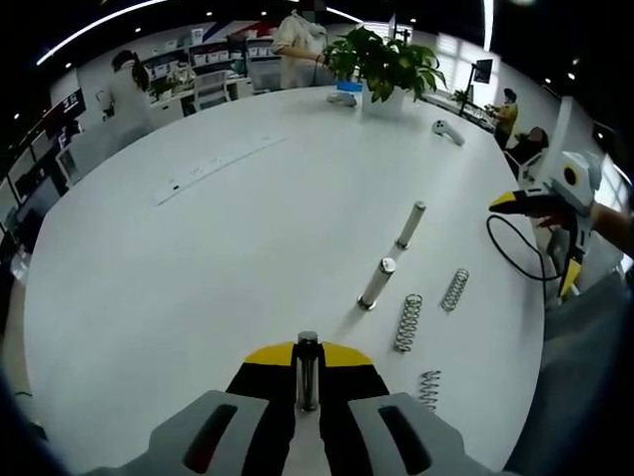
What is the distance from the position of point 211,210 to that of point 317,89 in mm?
1153

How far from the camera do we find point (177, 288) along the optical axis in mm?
170

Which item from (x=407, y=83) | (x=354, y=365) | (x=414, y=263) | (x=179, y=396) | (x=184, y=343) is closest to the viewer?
(x=354, y=365)

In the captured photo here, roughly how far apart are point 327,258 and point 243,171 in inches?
8.37

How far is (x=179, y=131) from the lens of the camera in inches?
20.39

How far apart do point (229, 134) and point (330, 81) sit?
1.046m

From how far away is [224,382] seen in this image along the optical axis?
0.393ft

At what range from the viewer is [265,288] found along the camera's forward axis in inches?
7.04

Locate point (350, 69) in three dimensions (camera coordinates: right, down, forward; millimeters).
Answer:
(115, -553, 521)

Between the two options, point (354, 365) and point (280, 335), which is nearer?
point (354, 365)

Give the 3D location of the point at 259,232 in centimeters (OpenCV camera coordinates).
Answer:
(-6.3, -0.7, 22.5)

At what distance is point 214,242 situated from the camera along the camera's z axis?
0.692 ft

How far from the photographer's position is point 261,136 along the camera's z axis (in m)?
0.424

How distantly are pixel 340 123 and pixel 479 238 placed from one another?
0.445 meters

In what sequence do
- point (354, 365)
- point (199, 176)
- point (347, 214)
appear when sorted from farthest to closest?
point (199, 176) > point (347, 214) > point (354, 365)

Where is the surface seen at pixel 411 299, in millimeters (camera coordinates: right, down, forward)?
(85, 54, 168)

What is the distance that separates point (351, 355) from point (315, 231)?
15.6 centimetres

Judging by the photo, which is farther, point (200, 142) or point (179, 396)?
point (200, 142)

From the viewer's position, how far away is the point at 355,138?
1.424ft

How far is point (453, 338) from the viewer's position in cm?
14.9

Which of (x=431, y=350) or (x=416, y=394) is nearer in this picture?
(x=416, y=394)

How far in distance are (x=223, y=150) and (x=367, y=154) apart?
0.289m

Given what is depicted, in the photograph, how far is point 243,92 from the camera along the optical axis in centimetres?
226.9
